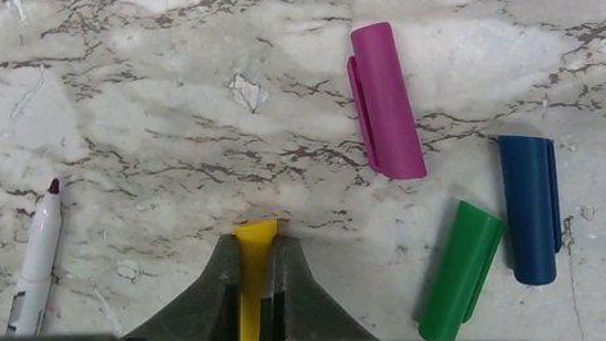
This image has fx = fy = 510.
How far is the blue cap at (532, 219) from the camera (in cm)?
13.8
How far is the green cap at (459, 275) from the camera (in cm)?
14.4
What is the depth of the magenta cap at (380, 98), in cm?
13.3
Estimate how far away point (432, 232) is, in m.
0.15
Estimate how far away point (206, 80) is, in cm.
14.6
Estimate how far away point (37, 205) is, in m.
0.16
